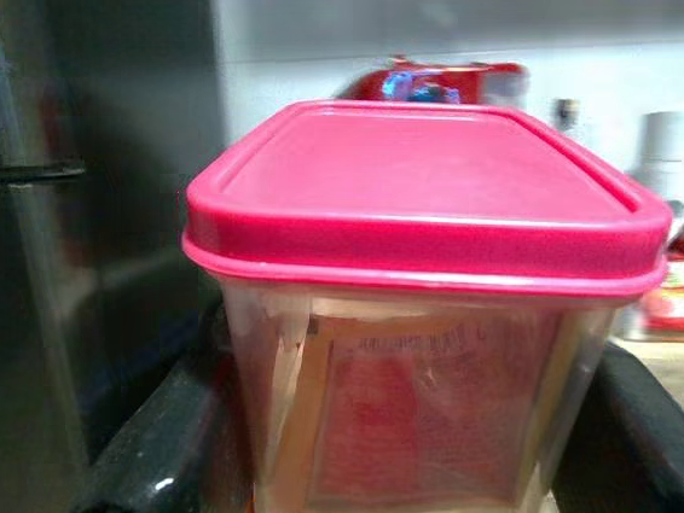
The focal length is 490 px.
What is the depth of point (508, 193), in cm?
6.5
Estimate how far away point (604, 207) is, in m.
0.061
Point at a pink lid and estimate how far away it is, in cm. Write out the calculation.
Pixel: (413, 196)
Edges: (190, 185), (667, 208)
Span in pixels = √((667 - 190)² + (208 - 185)²) = 478 px
Physical span ≈ 6.0 cm
Depth = focal length · physical span / span in pixels = 490 · 6.0 / 478 = 6.2 cm
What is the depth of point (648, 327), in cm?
38.0
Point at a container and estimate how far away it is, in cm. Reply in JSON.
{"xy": [427, 264], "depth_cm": 5.6}
